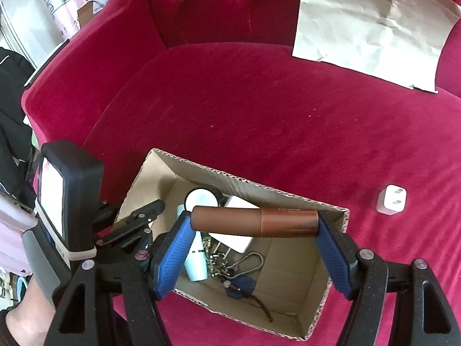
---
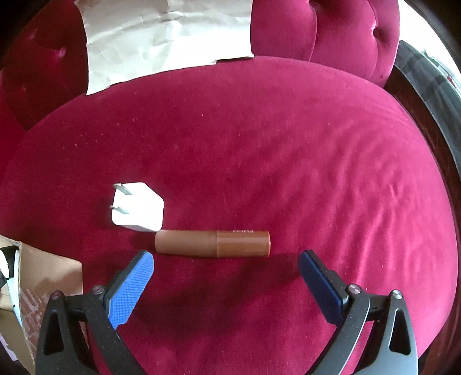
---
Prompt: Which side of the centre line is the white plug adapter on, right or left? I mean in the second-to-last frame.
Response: Right.

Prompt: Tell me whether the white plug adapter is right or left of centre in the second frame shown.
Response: Left.

